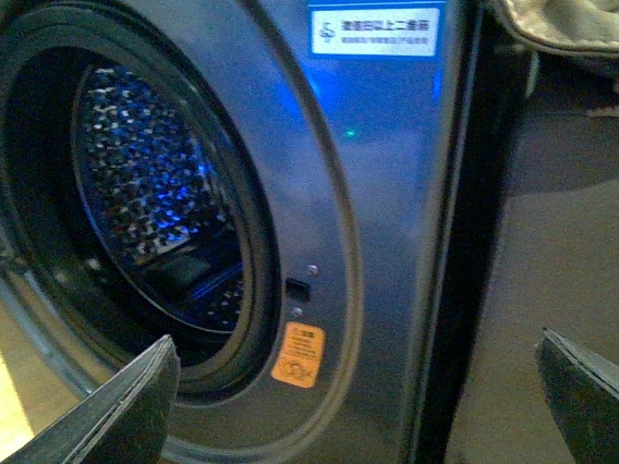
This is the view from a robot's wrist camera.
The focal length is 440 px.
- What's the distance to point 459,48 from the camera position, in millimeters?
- 197 mm
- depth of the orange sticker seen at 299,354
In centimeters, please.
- 32.5 cm
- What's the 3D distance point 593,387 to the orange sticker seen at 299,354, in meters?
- 0.261 m
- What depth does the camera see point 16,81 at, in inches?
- 15.4 in
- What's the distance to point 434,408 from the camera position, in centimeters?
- 32.0 cm
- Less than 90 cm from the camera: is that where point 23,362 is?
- Yes
